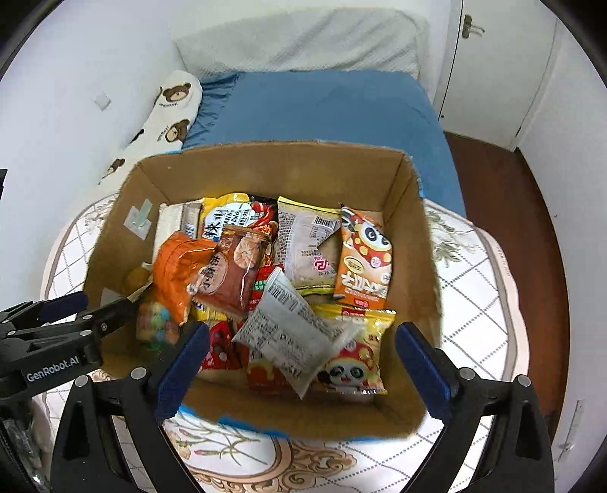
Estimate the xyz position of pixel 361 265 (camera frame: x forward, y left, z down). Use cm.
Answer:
(22.4, -5.9, 0.8)

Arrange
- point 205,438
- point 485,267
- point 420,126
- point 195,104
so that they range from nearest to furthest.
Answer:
point 205,438 → point 485,267 → point 420,126 → point 195,104

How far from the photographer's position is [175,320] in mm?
231

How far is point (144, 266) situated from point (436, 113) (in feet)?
6.122

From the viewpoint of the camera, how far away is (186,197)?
300 millimetres

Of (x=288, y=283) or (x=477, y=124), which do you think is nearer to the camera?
(x=288, y=283)

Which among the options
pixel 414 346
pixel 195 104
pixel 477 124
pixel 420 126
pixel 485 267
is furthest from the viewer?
pixel 477 124

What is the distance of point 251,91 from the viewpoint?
3.280 feet

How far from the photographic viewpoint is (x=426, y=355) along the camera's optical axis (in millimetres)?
80

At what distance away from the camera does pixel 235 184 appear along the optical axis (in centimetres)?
26.9

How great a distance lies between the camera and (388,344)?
207mm

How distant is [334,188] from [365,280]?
0.112 meters

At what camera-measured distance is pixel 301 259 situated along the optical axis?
0.217m

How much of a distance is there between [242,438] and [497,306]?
364mm

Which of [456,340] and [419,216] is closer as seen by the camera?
[419,216]

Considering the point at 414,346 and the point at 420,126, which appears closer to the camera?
the point at 414,346

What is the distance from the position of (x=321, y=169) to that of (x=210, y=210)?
0.147m

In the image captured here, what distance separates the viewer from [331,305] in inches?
8.90

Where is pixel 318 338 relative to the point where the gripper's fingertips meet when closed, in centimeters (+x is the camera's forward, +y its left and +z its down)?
(5.4, -1.2, 3.0)

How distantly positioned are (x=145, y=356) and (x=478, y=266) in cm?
45.5

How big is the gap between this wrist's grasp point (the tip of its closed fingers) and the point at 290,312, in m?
0.062

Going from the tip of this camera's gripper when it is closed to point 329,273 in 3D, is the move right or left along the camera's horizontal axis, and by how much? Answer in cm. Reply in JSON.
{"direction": "right", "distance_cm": 2.5}

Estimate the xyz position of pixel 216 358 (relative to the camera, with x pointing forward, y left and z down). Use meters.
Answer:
(0.217, 0.089, 0.106)

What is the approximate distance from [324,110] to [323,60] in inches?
20.45

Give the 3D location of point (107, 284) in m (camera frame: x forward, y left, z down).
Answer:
(0.206, 0.231, 0.032)

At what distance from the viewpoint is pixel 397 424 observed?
13.2 centimetres

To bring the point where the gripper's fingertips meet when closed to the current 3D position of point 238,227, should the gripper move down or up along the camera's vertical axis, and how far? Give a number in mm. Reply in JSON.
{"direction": "up", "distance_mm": 68}
